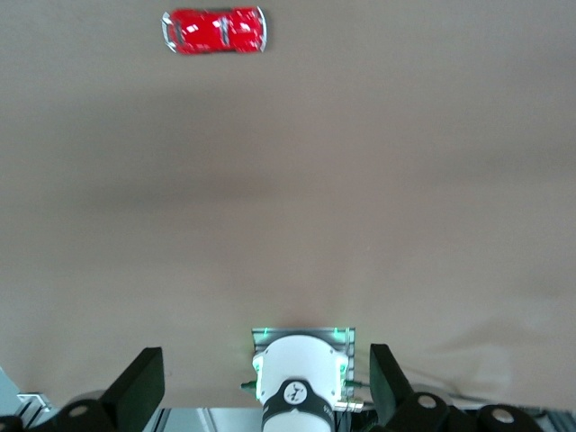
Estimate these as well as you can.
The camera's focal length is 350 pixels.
<question>Out of the point at <84, 21> and the point at <288, 214>, which one is the farther away?
[a] the point at <288, 214> [b] the point at <84, 21></question>
<answer>[a]</answer>
<question>Which one is more distant from the lens: the point at <190, 386> or the point at <419, 138>?
[a] the point at <190, 386> [b] the point at <419, 138></question>
<answer>[a]</answer>
<question>Camera distance of the point at <394, 249>?
[a] 21.9 inches [b] 31.1 inches</question>
<answer>[a]</answer>
<question>How far into the scene is the point at <47, 29>, counting from the camera?
[a] 22.9 inches [b] 16.3 inches</question>
<answer>[b]</answer>
<question>How far into the scene is the point at <448, 288>, counting from the camera?
[a] 23.3 inches [b] 13.1 inches [c] 74.2 inches [d] 41.6 inches</question>
<answer>[a]</answer>
<question>Estimate, in the real 3D scene, the distance from the point at <288, 214> to the point at <190, 386>.
[a] 20.0 inches [b] 34.9 inches</question>
<answer>[a]</answer>
